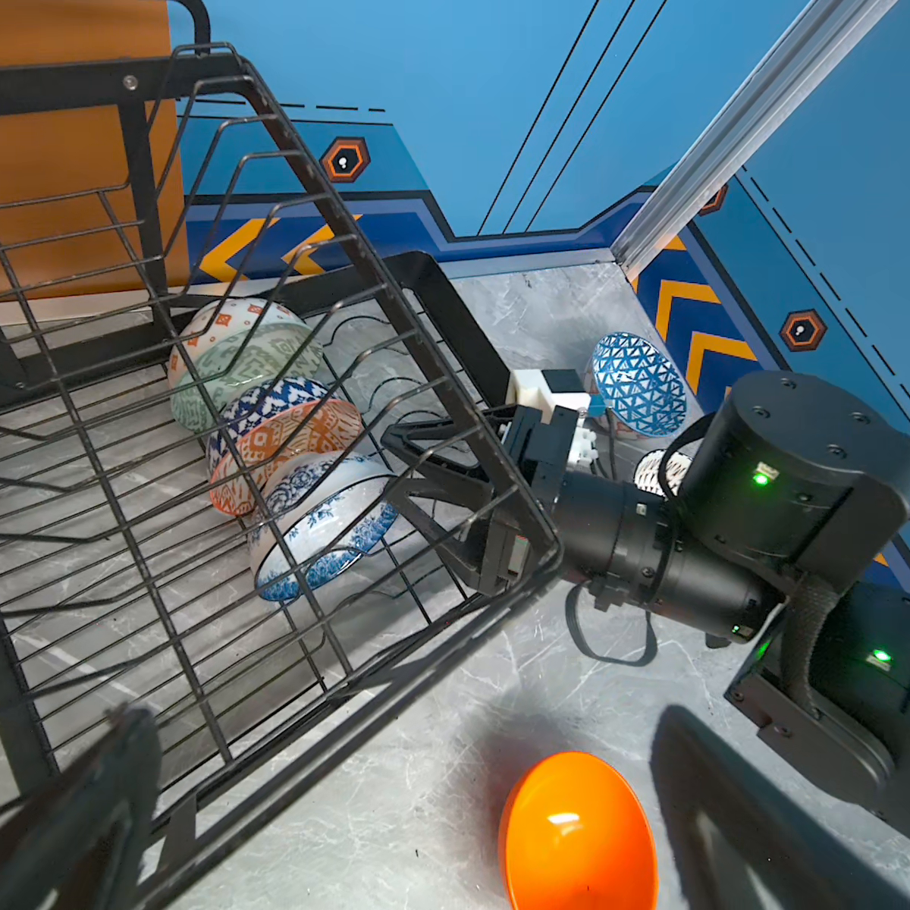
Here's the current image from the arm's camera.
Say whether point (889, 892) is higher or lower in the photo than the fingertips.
lower

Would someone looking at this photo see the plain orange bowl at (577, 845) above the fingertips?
no

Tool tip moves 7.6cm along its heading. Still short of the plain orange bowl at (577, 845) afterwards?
yes

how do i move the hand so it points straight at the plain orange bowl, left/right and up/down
12.2cm to the right / 31.4cm down

